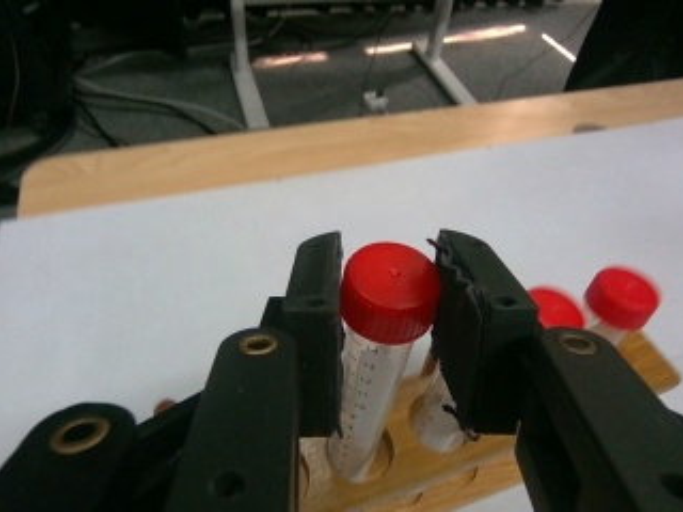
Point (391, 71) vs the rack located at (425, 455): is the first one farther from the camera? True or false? True.
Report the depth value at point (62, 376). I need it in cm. 25.4 centimeters.
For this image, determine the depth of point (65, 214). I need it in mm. 333 millimeters.
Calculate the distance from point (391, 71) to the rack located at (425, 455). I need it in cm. 179.6 centimeters.
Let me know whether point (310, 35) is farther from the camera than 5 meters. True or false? False.
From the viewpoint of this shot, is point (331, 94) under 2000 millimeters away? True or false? True.
